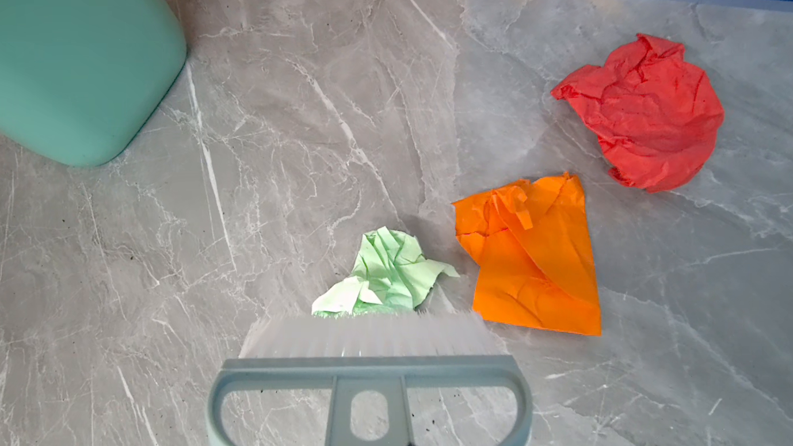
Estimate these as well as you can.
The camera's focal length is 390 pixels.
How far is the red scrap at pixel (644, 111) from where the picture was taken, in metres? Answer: roughly 0.275 m
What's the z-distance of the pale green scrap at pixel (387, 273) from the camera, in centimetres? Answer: roughly 27.0 cm
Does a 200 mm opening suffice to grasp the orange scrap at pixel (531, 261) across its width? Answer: yes
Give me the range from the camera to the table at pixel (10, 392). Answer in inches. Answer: roughly 12.5 in
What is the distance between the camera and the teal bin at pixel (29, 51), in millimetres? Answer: roughly 283 mm
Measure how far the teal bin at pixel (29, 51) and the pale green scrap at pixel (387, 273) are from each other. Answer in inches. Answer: roughly 11.9 in
